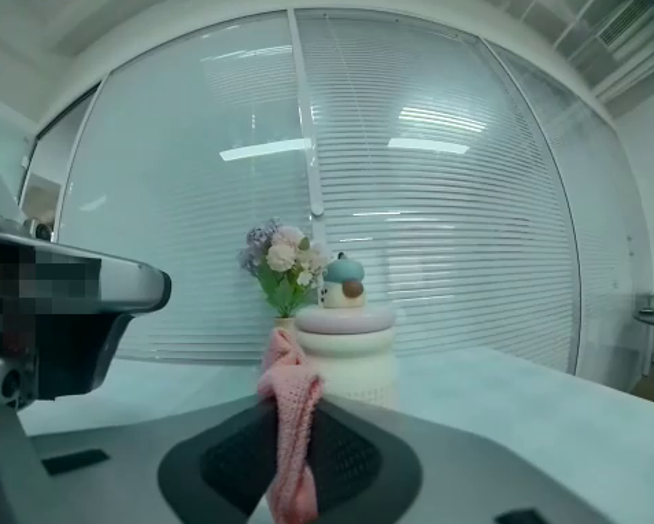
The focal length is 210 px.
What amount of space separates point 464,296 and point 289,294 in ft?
1.595

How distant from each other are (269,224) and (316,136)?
0.365 meters

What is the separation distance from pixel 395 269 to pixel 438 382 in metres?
0.282

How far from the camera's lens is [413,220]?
1.808 ft

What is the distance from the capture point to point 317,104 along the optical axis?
58.9cm

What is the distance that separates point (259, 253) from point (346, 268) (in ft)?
0.860

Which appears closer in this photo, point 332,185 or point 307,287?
point 307,287

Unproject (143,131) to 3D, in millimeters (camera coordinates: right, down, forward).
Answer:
(-663, -536, 548)

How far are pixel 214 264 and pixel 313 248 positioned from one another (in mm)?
314

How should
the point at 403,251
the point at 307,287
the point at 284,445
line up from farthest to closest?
the point at 403,251 → the point at 307,287 → the point at 284,445

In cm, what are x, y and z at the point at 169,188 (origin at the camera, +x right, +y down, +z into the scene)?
(-47.5, -24.7, 52.3)

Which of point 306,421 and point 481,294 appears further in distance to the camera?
point 481,294

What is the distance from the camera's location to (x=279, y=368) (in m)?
0.092

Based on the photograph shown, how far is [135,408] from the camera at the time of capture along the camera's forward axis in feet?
0.648

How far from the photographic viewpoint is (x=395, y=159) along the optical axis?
57.5cm

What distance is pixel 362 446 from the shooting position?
56mm

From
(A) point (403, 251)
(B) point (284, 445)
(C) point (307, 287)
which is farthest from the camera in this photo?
(A) point (403, 251)

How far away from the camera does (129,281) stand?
0.072m

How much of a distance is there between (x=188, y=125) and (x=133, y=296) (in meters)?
0.786

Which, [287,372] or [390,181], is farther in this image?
[390,181]

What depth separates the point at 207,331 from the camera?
47.6 centimetres

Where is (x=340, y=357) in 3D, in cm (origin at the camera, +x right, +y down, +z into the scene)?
(0.9, 5.2, 10.6)

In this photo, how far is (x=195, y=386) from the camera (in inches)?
12.47
